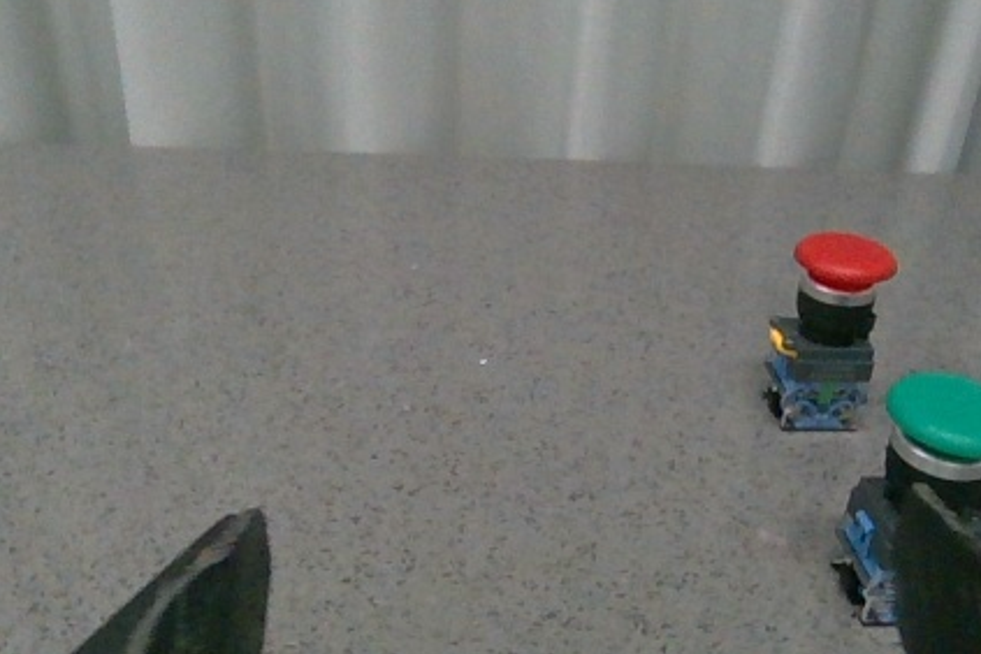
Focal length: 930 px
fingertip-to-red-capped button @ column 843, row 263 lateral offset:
Right 0.130 m
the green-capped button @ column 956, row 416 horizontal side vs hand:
Right
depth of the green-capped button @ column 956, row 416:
0.263 m
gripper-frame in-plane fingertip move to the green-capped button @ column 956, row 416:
Right 0.128 m, down 0.082 m
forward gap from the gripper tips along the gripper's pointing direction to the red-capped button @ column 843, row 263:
0.241 m
